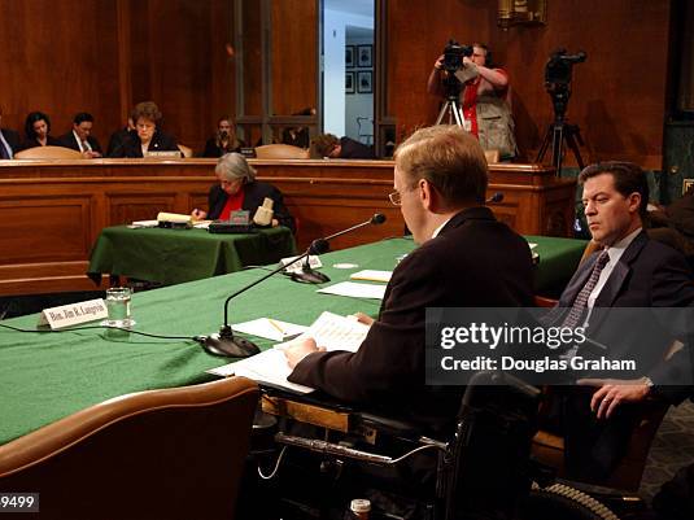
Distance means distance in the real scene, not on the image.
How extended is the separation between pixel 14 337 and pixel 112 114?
7.83m

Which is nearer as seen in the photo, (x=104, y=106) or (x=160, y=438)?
(x=160, y=438)

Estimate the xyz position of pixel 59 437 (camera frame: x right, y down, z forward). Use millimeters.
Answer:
(-358, 221, 1054)

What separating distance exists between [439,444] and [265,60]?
8.87m

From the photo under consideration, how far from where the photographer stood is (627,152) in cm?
691

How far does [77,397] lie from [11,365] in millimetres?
302

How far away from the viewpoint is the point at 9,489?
1.02m

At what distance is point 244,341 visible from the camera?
2.08 metres

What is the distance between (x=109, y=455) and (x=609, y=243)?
5.45 feet

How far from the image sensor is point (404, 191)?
1.84 m

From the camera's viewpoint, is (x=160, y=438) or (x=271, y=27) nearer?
(x=160, y=438)

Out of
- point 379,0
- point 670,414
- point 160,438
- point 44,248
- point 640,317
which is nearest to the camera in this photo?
point 160,438

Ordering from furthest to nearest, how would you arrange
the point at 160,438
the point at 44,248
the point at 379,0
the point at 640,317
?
the point at 379,0
the point at 44,248
the point at 640,317
the point at 160,438

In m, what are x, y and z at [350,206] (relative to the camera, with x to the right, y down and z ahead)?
(0.03, -0.36, 5.66)

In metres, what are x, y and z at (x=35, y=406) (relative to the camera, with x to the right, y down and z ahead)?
(-0.60, 0.28, 1.63)

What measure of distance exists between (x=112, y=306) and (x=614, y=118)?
18.4 ft

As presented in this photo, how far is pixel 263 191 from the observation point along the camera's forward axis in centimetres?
512

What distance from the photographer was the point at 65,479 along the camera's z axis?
3.53 feet

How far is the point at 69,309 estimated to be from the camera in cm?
228

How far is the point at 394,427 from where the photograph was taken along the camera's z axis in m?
1.65

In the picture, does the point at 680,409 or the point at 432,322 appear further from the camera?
the point at 680,409

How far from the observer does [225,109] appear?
33.6 feet

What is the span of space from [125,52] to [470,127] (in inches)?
184
